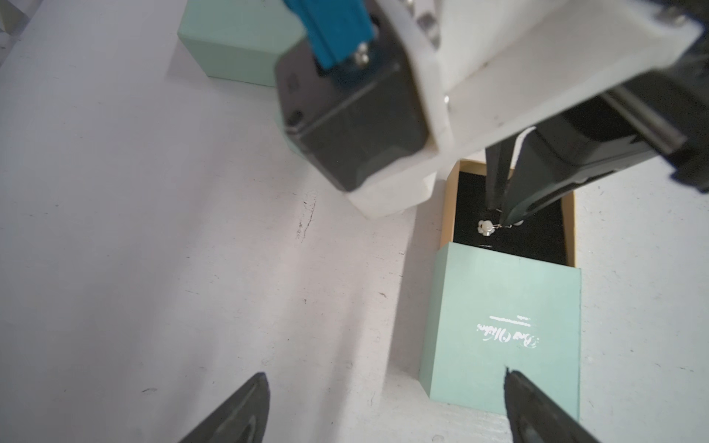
1. Which is nearest the camera out of the mint-green sleeve at (x=506, y=325) and the earring at (x=484, y=227)?
A. the earring
B. the mint-green sleeve
B
2. What's the depth of point (x=530, y=260) in this frame?
A. 0.24 m
B. 0.16 m
C. 0.51 m
D. 0.35 m
B
3. How far is point (x=192, y=85) from me, looking through this camera?
A. 0.21 m
B. 0.14 m
A
4. Can you tell me which is farther away, point (x=452, y=87) or point (x=550, y=194)?
A. point (x=550, y=194)
B. point (x=452, y=87)
A
5. From the camera, how far is point (x=524, y=282)?
A. 0.27 m
B. 0.16 m
B
6. Straight-line distance, point (x=550, y=194) to the mint-green sleeve at (x=506, y=325)?
A. 0.24 m
B. 0.13 m
C. 0.04 m
D. 0.08 m
D
7. Along the viewing direction, how far away is point (x=247, y=315)?
A. 0.10 m
B. 0.18 m
B
